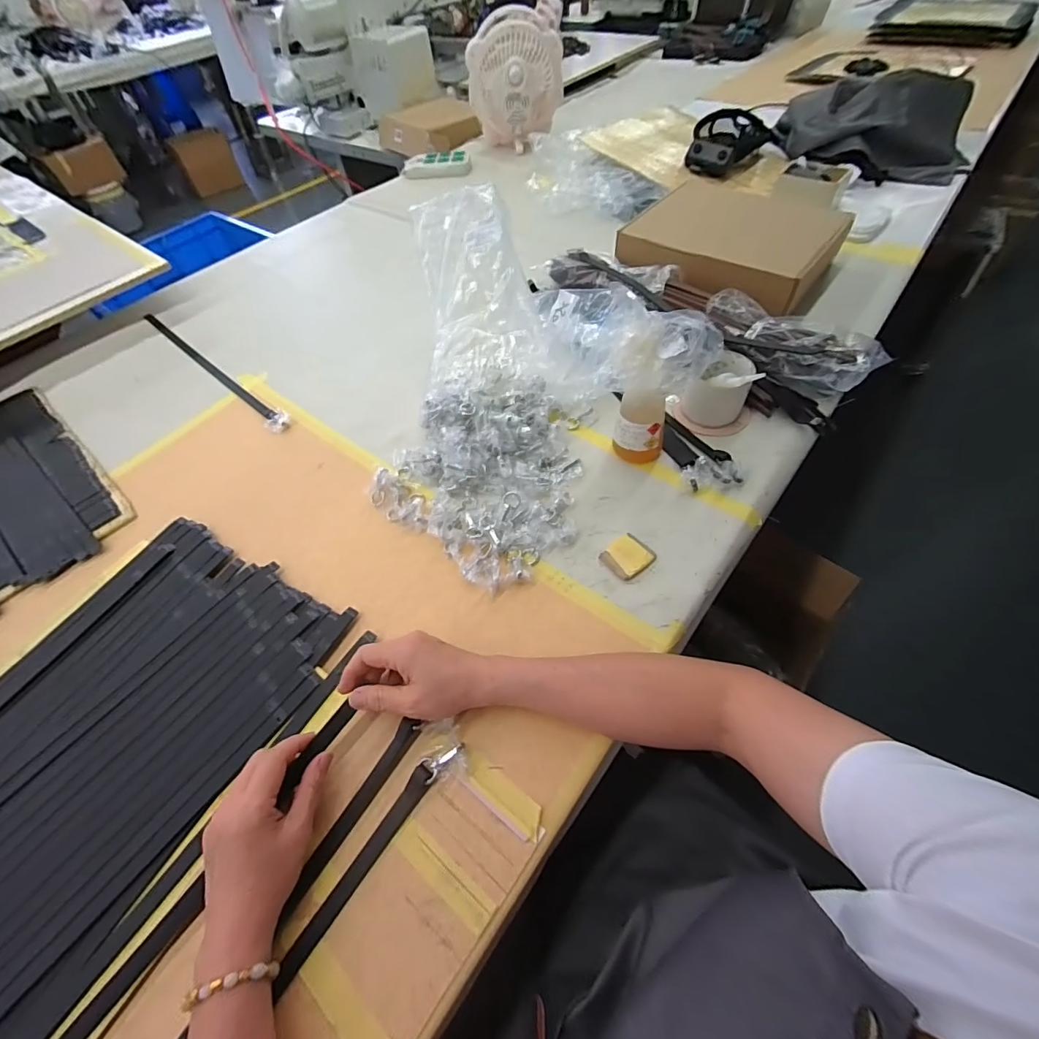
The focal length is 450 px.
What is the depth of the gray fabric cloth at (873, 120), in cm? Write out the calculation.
Opposite edges: (775, 124), (960, 128)
Actual span ~ 43.0 cm
Span in the image = sqrt((960 - 775)**2 + (128 - 124)**2) = 185 px
Distance from the camera = focal length * actual span / span in the image = 450 * 43.0 / 185 = 104.6 cm
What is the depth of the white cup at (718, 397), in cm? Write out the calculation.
Opposite edges: (749, 359), (687, 421)
Actual span ~ 12.3 cm
Span in the image = sqrt((749 - 687)**2 + (421 - 359)**2) = 88 px
Distance from the camera = focal length * actual span / span in the image = 450 * 12.3 / 88 = 62.9 cm
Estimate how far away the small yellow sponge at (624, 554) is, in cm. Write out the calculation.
Opposite edges: (612, 541), (643, 572)
Actual span ~ 5.1 cm
Span in the image = sqrt((643 - 612)**2 + (572 - 541)**2) = 44 px
Distance from the camera = focal length * actual span / span in the image = 450 * 5.1 / 44 = 52.2 cm
